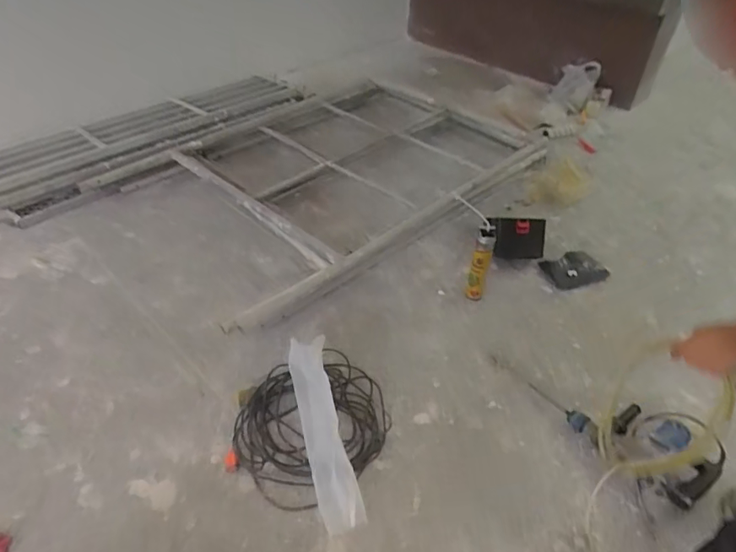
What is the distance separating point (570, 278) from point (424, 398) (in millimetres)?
812

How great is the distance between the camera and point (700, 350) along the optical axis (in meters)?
0.898

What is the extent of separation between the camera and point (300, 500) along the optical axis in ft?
4.436

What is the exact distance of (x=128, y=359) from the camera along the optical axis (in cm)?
169.7

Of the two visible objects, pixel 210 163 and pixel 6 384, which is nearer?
pixel 6 384

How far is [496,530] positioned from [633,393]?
61.6 centimetres

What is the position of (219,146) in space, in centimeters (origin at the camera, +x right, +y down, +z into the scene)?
(-70.7, -61.8, 241.0)

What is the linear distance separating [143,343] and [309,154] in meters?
1.239

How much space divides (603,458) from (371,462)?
659 mm

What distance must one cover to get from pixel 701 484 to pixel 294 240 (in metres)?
1.513

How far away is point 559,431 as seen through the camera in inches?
59.14

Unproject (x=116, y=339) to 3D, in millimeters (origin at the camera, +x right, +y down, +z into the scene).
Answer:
(-866, 220, 1742)

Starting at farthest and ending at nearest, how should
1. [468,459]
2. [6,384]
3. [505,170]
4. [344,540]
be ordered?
1. [505,170]
2. [6,384]
3. [468,459]
4. [344,540]

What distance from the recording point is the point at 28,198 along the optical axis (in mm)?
2202

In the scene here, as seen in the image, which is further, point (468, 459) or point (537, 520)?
point (468, 459)

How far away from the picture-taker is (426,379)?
165.4 centimetres

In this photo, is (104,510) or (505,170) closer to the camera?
(104,510)

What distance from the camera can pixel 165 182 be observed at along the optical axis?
236.0 centimetres

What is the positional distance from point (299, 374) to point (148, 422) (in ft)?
1.560

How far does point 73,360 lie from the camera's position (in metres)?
1.668

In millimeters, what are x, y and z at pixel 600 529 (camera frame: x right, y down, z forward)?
(606, 661, 1315)

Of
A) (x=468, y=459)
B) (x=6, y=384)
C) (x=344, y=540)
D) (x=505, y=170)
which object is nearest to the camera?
(x=344, y=540)

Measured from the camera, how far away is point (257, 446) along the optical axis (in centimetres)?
147.1
